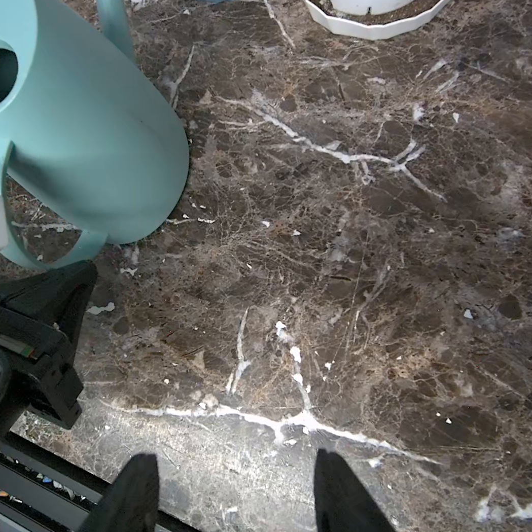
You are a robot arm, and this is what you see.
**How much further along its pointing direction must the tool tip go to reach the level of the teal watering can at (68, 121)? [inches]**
Approx. 6.6 inches.

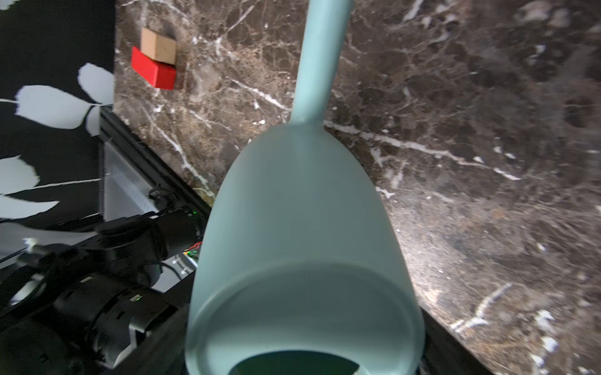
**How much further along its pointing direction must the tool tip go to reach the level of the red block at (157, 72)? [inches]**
Approx. 10.3 inches.

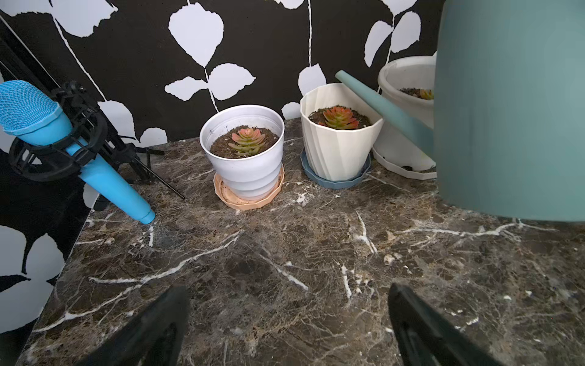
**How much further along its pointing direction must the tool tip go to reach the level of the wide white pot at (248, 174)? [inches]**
Approx. 8.2 inches.

